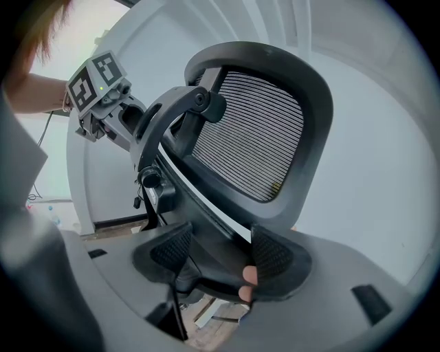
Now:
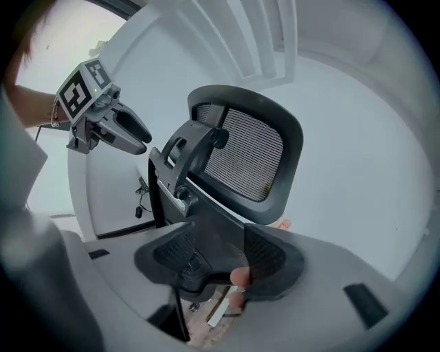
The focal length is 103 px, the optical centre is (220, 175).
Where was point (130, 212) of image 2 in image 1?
[128, 202]
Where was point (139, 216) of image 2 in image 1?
[137, 207]
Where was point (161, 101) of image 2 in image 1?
[166, 88]
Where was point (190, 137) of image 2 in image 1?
[167, 100]
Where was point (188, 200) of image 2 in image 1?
[160, 189]
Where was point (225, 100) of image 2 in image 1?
[222, 59]
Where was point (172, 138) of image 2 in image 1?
[151, 106]
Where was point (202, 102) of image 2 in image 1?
[197, 72]
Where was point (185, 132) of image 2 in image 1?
[166, 96]
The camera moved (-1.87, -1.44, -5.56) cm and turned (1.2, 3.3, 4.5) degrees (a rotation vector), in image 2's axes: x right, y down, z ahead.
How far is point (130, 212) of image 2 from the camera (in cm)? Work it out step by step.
In image 1: (128, 202)
Lens distortion: too large to triangulate
Estimated depth ≈ 70.0 cm
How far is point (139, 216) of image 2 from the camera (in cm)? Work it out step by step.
In image 1: (137, 207)
Lens distortion: too large to triangulate
Estimated depth ≈ 73.0 cm
